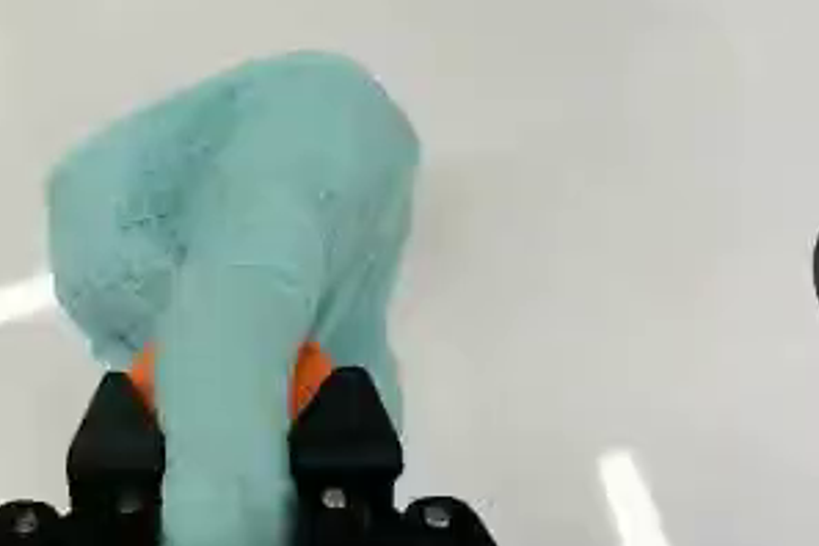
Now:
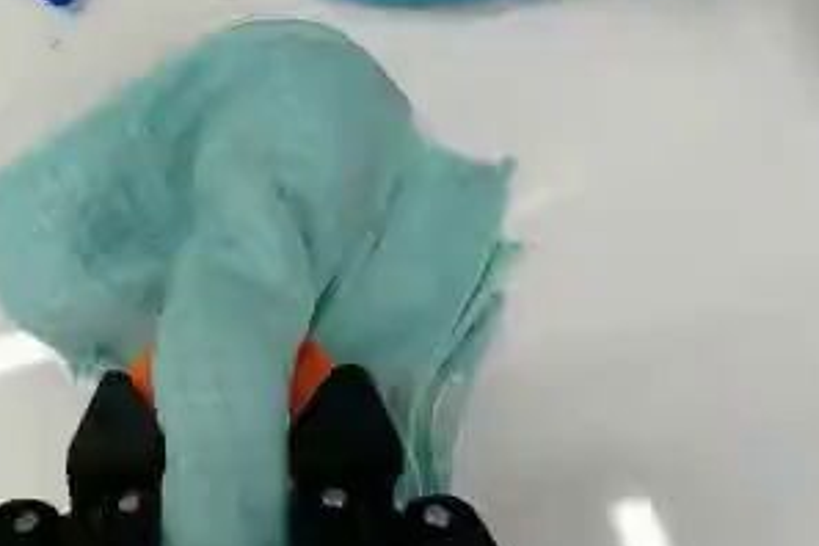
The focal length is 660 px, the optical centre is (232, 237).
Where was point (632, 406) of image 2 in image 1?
[520, 15]
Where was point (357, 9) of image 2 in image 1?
out of view
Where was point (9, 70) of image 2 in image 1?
out of view
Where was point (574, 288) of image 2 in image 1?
out of view
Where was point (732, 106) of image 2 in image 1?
out of view
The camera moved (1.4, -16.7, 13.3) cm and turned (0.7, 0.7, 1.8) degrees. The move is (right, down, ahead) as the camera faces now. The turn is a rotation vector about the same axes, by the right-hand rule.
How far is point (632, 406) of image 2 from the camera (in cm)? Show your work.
In image 1: (520, 15)
Lens distortion: small
With the camera's turn undone = (520, 15) rotated by (-0.7, -0.7, -1.8) degrees = (502, 16)
Shift in y = 16 - 406 = -390 px
Pixels from centre = 16 - 237 = -221 px
Depth = (focal length · move down - pixels from centre · move ahead) / shift = (660 · (-16.7) - (-221) · 13.3) / (-390) = (-11022 - (-2939.3)) / (-390) = -8082.7 / (-390) = 20.7 cm
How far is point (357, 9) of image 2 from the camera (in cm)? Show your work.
In image 1: out of view, so can't triangulate
Estimated depth ≈ 23.6 cm
